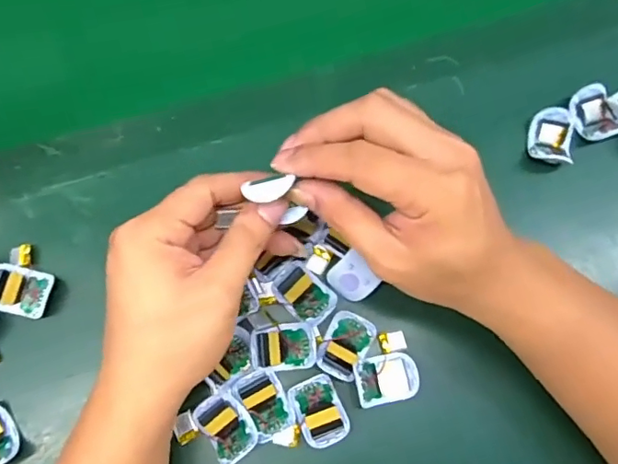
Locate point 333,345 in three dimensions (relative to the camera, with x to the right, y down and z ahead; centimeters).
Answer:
(1.6, 7.6, 35.5)

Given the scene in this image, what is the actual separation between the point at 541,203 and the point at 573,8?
0.167m

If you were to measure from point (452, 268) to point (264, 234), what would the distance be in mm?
100

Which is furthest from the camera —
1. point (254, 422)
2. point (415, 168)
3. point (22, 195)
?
point (22, 195)

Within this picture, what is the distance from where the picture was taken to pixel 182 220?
274mm

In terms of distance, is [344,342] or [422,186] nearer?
[422,186]

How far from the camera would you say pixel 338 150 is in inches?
10.11

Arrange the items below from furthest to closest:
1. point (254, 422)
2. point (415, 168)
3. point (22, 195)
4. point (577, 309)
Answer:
point (22, 195)
point (254, 422)
point (577, 309)
point (415, 168)

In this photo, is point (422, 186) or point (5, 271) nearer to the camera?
point (422, 186)

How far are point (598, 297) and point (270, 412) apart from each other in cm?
21.0

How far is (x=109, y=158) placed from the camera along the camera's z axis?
15.85 inches

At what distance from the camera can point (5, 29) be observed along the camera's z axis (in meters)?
0.538

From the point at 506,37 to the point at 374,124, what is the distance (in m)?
0.285

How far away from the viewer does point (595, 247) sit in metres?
0.393

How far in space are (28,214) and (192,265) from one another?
0.579 feet

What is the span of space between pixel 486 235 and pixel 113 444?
0.210 metres

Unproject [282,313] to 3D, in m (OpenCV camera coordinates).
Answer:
(-0.018, 0.056, 0.367)

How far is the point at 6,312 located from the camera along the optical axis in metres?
0.355

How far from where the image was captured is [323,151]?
26.1cm

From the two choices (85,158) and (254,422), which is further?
(85,158)

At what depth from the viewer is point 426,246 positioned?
0.874 feet

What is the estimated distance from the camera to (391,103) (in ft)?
0.878

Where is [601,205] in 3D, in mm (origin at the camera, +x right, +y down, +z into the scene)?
(229, -20, 416)
